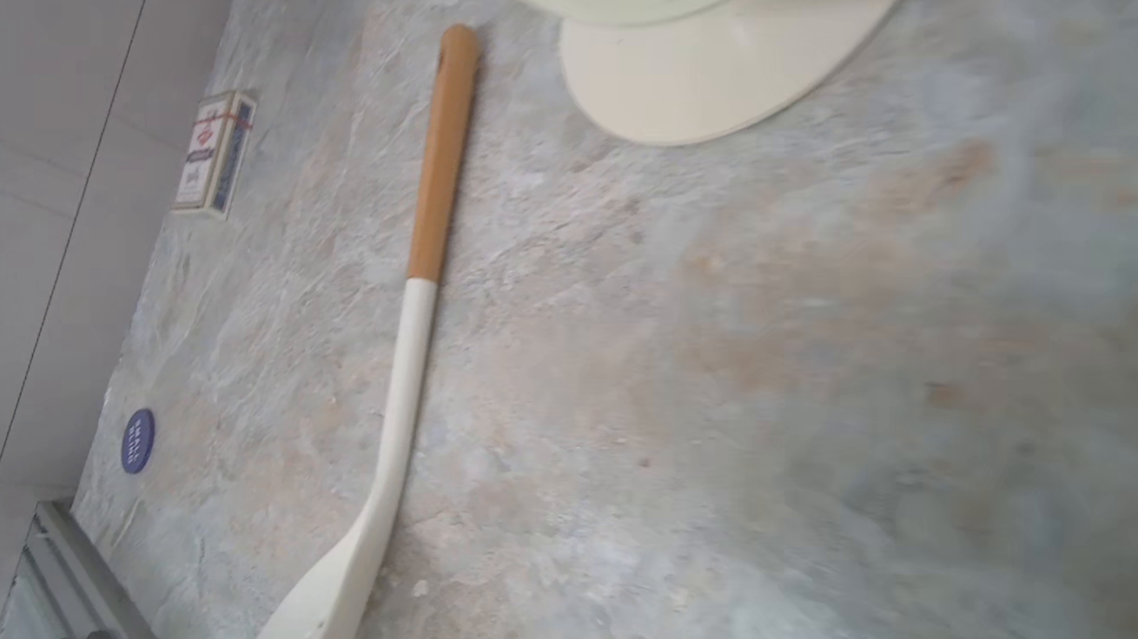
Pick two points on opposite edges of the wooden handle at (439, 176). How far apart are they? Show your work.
Real size ≈ 12.1 cm
Edges: (423, 278), (463, 26)
Size in the image = √((463 - 423)² + (278 - 26)²) = 255 px
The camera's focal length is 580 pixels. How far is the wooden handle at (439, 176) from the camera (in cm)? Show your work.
Distance from the camera = focal length · real size / size in the image = 580 · 12.1 / 255 = 27.5 cm
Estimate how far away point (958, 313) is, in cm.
16.4
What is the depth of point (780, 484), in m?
0.184
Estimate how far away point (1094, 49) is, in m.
0.157
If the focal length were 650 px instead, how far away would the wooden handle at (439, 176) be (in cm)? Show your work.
Distance from the camera = focal length · real size / size in the image = 650 · 12.1 / 255 = 30.8 cm
